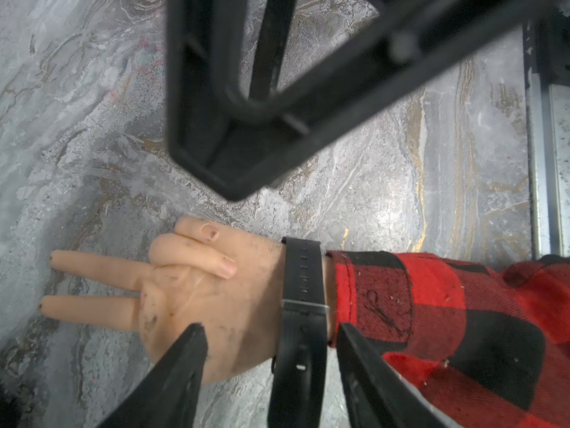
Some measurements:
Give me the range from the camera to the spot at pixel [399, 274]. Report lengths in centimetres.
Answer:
Around 13.0 cm.
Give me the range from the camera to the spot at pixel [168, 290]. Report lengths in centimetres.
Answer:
Around 13.0 cm.
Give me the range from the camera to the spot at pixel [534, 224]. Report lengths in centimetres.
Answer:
Around 21.0 cm.
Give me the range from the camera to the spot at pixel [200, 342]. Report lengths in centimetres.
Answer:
Around 9.1 cm.
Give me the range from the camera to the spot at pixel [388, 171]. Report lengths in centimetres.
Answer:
Around 21.3 cm.
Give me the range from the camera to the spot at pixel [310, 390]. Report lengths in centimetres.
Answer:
Around 10.0 cm.
